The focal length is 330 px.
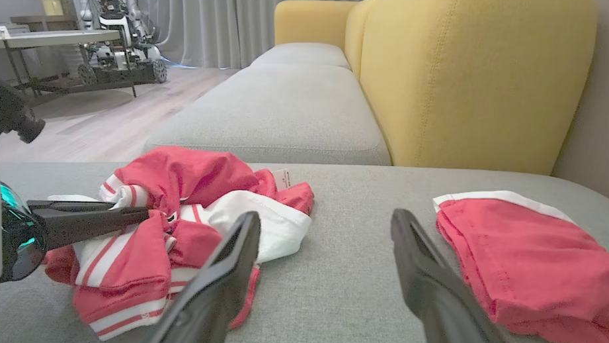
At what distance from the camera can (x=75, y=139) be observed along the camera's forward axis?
1.70 meters

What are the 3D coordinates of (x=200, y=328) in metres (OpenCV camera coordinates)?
(-0.022, 0.034, 0.072)

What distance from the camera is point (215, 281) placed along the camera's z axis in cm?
8.2

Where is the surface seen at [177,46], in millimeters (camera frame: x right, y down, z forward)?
(-1425, -1413, 3751)

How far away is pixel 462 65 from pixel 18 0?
11.605 feet

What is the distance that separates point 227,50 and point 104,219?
12.527 feet

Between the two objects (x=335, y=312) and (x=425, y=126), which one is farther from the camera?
(x=425, y=126)

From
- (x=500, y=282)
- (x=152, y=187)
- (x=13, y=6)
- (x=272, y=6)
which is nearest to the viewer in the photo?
(x=500, y=282)

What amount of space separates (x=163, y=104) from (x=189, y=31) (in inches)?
69.57

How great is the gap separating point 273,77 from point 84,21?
90.74 inches

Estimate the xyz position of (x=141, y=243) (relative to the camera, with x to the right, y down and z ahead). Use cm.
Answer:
(-11.6, 5.2, 24.2)

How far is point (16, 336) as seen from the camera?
0.806ft

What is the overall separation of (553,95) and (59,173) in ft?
2.63

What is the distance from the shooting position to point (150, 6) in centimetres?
358.4

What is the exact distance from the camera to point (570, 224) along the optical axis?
1.010 ft

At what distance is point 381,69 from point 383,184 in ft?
2.01

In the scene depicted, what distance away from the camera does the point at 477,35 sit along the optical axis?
0.52 meters

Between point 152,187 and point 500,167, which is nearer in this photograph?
point 152,187

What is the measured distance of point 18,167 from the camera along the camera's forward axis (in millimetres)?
518

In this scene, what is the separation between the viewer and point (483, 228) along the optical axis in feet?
0.91

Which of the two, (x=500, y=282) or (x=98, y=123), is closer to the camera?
(x=500, y=282)

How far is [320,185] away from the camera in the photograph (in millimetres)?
436

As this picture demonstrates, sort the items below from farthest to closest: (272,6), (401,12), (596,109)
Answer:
(272,6) → (401,12) → (596,109)
